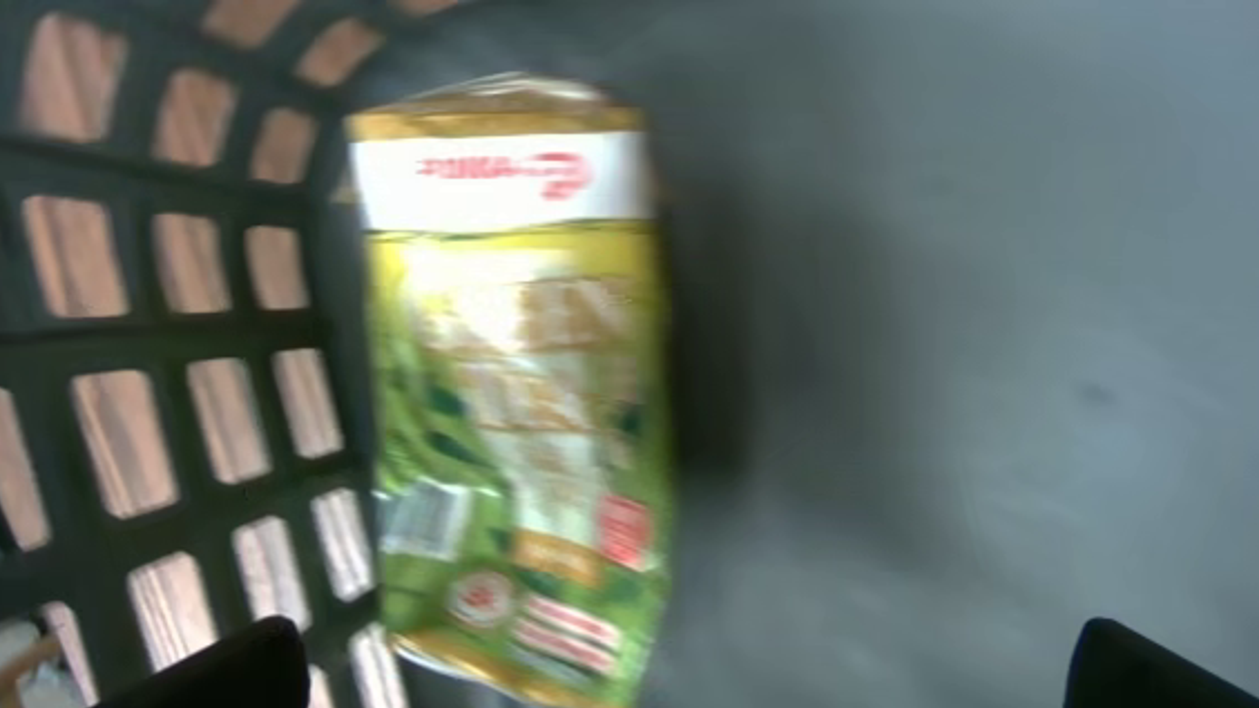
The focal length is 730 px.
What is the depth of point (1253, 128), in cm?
15.6
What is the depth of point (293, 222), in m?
0.184
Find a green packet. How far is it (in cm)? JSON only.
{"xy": [501, 177], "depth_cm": 13.7}
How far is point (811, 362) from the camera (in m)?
0.178
